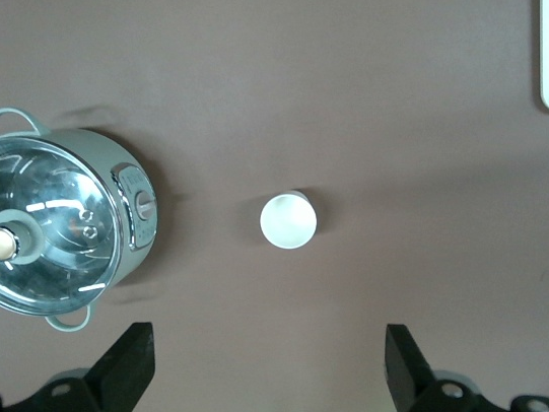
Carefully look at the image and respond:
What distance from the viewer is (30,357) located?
734 millimetres

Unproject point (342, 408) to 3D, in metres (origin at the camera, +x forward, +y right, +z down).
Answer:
(0.697, 0.121, 0.359)

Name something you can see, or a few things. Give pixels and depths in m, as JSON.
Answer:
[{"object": "cup", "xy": [288, 220], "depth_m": 0.543}]

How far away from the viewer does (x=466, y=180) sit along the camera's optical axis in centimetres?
58.4

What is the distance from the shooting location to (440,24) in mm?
538

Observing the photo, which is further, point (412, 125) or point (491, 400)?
point (491, 400)

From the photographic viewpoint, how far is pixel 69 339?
717mm

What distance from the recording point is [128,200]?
1.725 ft

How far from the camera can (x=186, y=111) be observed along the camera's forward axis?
602mm

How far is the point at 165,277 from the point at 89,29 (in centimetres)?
40.1

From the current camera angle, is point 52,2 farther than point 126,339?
Yes

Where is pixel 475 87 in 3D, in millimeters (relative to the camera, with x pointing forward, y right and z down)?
(552, 293, -172)

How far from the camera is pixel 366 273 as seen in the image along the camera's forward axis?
63.4 centimetres

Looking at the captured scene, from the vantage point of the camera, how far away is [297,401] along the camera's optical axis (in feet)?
2.302

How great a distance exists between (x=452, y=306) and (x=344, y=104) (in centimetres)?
37.3

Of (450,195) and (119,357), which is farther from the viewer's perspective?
(450,195)

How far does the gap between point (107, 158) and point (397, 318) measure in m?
0.508
